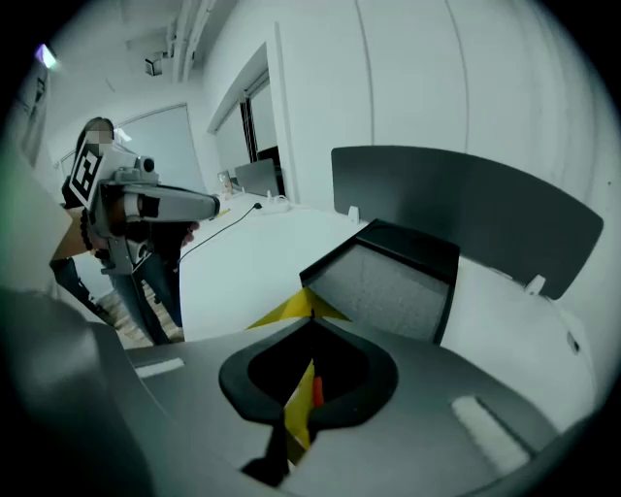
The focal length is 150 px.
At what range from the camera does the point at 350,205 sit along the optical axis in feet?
1.642

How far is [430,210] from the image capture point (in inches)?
12.27

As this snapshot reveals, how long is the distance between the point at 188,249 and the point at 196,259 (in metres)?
0.130

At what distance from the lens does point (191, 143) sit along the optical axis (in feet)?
5.627

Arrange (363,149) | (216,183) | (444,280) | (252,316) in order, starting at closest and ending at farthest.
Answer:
(444,280) < (252,316) < (363,149) < (216,183)

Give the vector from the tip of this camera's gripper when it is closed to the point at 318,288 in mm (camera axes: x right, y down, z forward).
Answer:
(17, 13, 113)

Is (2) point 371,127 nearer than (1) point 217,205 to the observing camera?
No

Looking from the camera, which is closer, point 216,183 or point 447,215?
point 447,215

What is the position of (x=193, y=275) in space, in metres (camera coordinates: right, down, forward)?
(-0.353, 0.088, 0.363)

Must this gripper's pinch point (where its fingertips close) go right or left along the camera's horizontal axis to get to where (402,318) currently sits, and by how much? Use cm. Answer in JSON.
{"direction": "right", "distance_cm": 12.3}

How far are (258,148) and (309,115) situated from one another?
96.9cm

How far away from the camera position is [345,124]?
1.528 feet

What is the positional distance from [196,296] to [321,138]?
2.439ft

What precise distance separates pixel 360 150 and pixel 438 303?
418 mm

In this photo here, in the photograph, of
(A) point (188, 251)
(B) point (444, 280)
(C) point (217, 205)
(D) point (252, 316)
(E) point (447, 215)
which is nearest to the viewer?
(C) point (217, 205)

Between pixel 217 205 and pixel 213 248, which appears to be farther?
pixel 213 248

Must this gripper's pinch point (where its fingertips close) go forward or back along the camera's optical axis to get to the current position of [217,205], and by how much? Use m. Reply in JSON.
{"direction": "forward", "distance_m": 0.034}

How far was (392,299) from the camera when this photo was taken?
0.609ft

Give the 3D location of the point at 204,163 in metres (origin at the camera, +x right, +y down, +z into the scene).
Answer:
(-1.841, -1.407, 1.978)

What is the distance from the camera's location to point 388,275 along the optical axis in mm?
222

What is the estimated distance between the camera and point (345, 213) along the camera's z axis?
0.533 meters

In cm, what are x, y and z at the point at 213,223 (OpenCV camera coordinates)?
(-52.9, -11.9, 70.2)

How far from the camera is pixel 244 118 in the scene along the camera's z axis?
3.741 feet

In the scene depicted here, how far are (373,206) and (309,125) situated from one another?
508 mm

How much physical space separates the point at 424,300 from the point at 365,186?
36.3 centimetres

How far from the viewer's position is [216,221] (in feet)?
2.376

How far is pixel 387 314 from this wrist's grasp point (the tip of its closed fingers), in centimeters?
12.9
